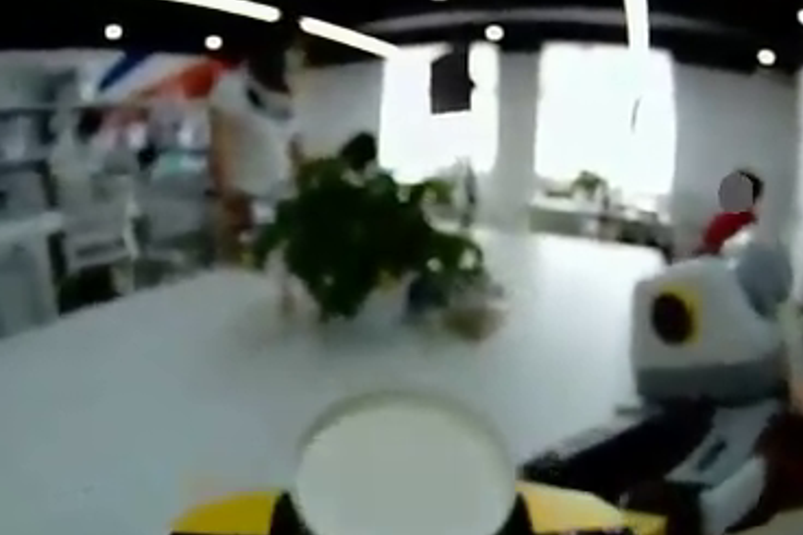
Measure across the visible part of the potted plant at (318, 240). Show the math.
Real span ≈ 31.4 cm
Edges: (254, 252), (431, 221)
Apparent span = √((431 - 254)² + (252 - 221)²) = 180 px
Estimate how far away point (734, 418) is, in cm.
16.1
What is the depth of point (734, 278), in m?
0.164
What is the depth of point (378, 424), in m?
0.110
